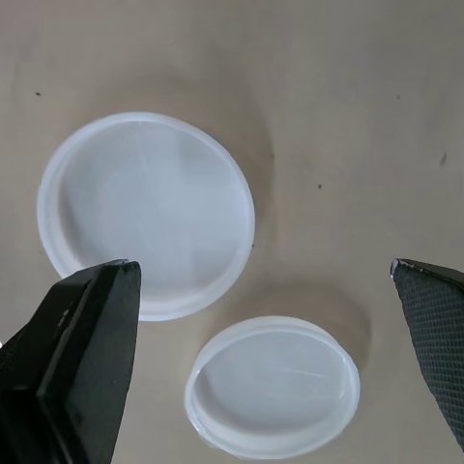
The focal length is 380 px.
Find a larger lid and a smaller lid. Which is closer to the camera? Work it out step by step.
Larger lid: pixel (146, 212), depth ≈ 11.4 cm
Smaller lid: pixel (271, 385), depth ≈ 13.7 cm
Compare the depths: 11.4 < 13.7
Closer: larger lid
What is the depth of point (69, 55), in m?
0.097
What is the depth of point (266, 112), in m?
0.105
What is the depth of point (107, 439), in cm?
6.9
